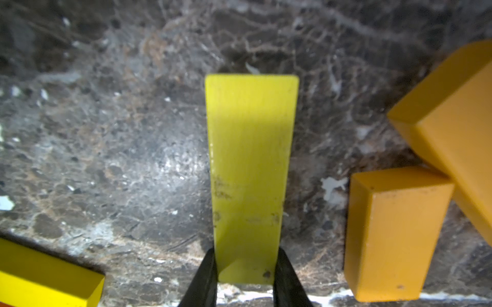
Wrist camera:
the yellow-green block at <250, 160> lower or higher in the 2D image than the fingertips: higher
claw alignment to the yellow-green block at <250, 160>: right by 0.002 m and up by 0.059 m
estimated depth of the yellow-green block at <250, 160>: 0.061 m
